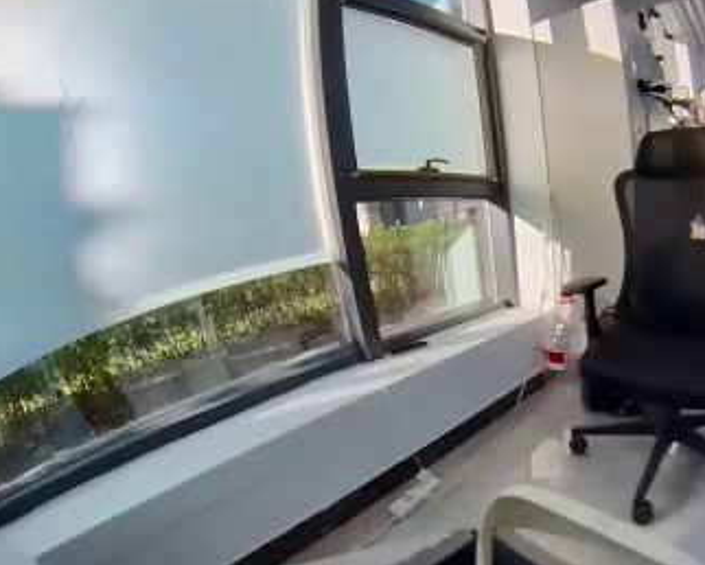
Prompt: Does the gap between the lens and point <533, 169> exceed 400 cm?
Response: no

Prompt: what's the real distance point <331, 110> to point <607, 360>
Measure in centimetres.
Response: 119.8 cm

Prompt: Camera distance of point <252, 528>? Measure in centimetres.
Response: 79.6 cm

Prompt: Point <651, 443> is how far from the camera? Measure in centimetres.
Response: 73.2 cm

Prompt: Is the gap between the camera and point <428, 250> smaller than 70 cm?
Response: no

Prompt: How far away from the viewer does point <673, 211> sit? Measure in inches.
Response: 29.9 in

